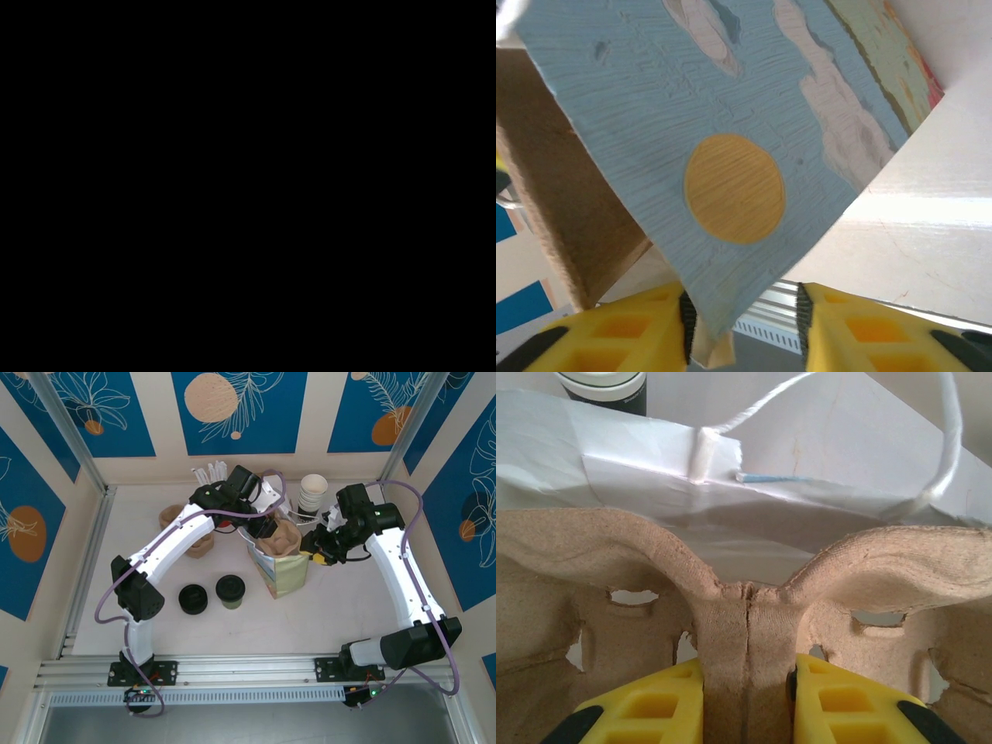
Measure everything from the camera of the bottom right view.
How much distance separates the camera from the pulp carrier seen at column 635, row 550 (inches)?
3.2 in

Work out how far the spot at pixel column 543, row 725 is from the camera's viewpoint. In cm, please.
10.8 cm

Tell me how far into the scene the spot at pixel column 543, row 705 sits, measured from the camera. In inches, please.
4.3 in

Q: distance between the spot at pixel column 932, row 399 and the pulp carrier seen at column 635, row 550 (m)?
0.605 m

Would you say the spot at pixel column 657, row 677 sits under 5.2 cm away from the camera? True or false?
false

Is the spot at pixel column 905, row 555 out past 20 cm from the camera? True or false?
false

